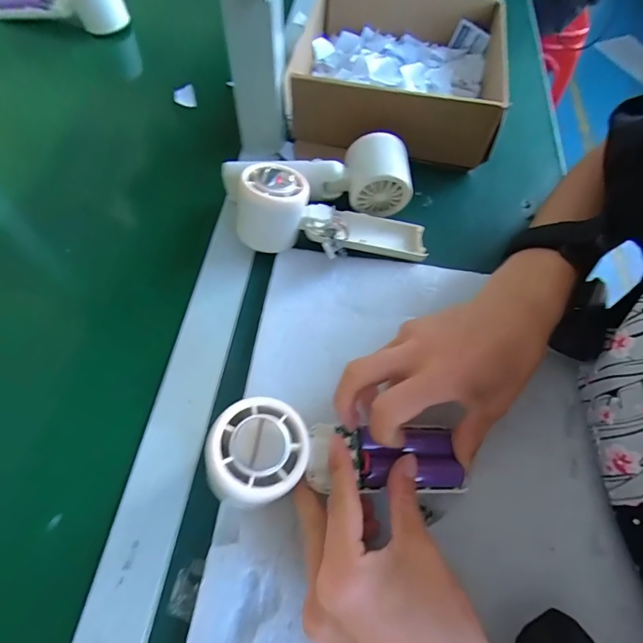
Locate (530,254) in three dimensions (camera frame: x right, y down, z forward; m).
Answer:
(0.145, -0.047, 0.282)

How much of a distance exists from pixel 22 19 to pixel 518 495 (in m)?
0.761

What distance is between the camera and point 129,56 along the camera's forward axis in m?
0.560

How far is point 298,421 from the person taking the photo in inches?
9.34

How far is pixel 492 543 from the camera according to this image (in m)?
0.266

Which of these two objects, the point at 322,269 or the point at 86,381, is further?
the point at 86,381

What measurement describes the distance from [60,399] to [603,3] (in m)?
1.937

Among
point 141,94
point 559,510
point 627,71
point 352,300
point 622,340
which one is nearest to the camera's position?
point 622,340

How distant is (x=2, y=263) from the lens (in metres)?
0.614

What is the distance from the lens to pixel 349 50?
0.483 m

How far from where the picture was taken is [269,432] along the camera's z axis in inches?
9.03

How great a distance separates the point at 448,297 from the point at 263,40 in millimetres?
255

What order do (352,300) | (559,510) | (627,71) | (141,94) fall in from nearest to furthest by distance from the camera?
1. (559,510)
2. (352,300)
3. (141,94)
4. (627,71)

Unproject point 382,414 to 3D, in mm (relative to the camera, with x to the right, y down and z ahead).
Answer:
(35, 53, 230)

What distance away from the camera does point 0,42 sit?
0.541 m

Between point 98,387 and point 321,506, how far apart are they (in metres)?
0.574

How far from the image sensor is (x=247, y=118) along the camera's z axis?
1.285 feet

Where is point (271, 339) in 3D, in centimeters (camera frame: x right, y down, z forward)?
(-3.9, 1.4, 31.8)

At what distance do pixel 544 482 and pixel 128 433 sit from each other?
60.7 centimetres

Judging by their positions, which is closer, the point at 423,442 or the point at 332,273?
the point at 423,442

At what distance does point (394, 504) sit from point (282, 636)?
99 millimetres

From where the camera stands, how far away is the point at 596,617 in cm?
24.5

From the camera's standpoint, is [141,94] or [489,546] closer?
[489,546]
